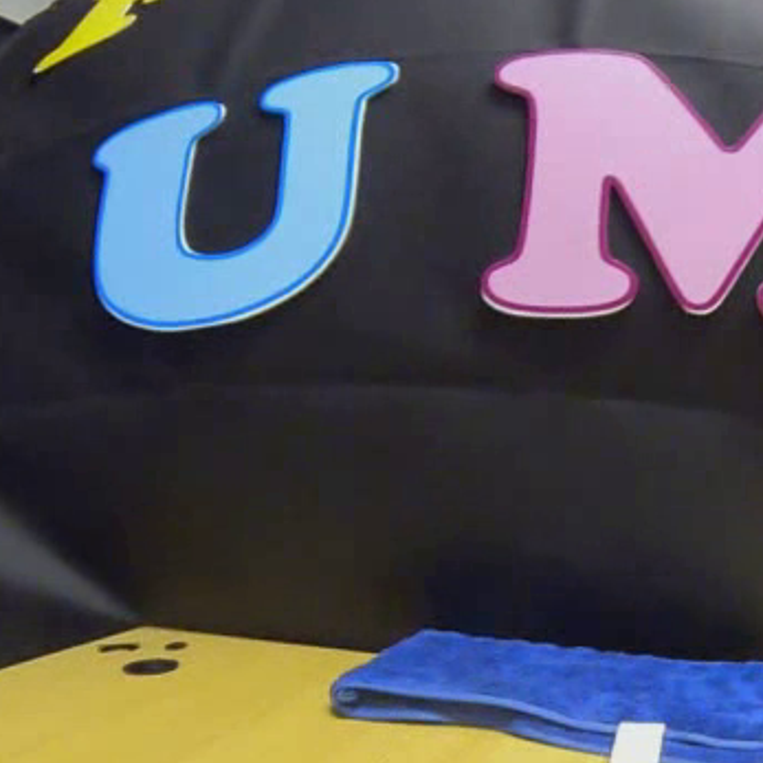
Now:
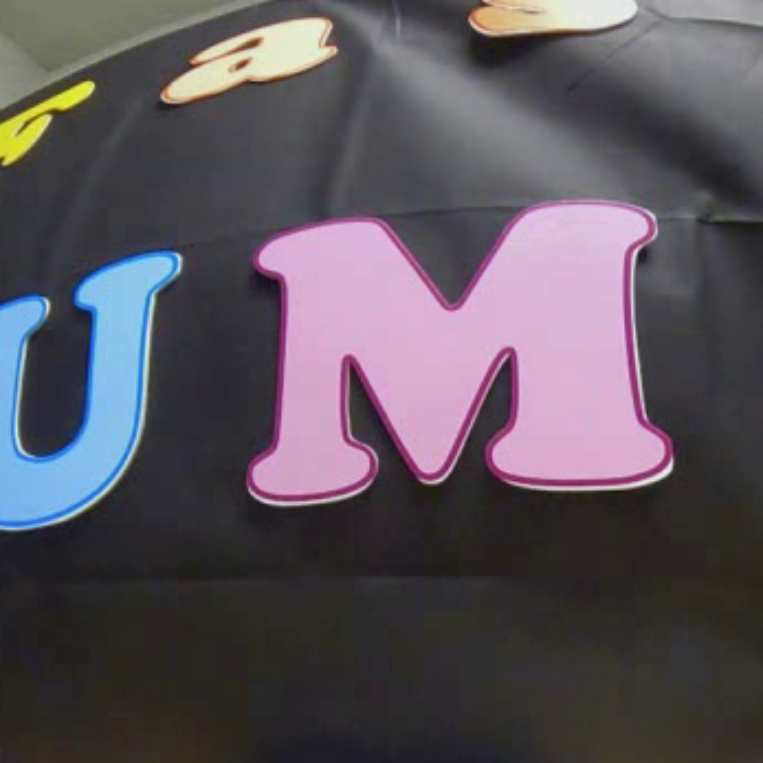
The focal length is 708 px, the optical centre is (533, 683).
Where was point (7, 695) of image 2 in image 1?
[145, 508]
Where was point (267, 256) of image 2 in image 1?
[509, 72]
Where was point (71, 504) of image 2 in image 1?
[251, 303]
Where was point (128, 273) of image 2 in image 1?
[330, 79]
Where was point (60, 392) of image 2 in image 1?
[240, 193]
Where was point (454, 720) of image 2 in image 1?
[681, 564]
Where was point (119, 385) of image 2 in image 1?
[320, 186]
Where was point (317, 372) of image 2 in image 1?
[572, 189]
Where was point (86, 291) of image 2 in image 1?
[276, 95]
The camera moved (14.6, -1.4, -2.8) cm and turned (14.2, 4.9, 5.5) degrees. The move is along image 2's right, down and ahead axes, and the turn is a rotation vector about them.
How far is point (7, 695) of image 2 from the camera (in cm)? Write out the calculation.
In image 1: (145, 508)
Lens distortion: too large to triangulate
Depth by eye ≈ 67.7 cm
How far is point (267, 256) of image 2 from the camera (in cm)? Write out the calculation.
In image 1: (509, 72)
Lens distortion: too large to triangulate
Depth by eye ≈ 53.3 cm
